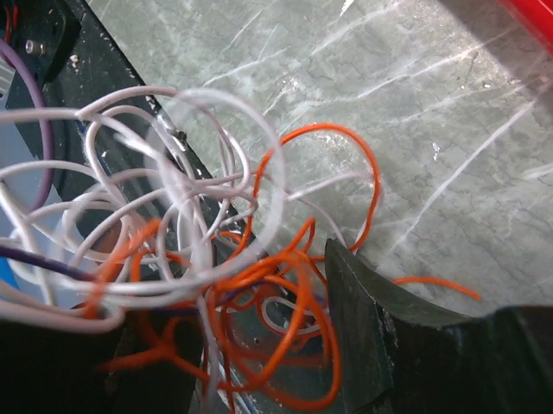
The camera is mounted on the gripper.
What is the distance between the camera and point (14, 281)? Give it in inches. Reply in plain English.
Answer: Relative to the camera, point (14, 281) sits at a depth of 12 inches.
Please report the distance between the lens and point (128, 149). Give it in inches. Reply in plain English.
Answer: From where the picture was taken, point (128, 149) is about 9 inches away.
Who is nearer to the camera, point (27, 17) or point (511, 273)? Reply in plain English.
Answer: From the camera's viewpoint, the closer of point (27, 17) and point (511, 273) is point (511, 273).
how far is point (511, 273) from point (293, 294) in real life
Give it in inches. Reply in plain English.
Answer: The 3D distance between point (293, 294) and point (511, 273) comes to 4 inches.
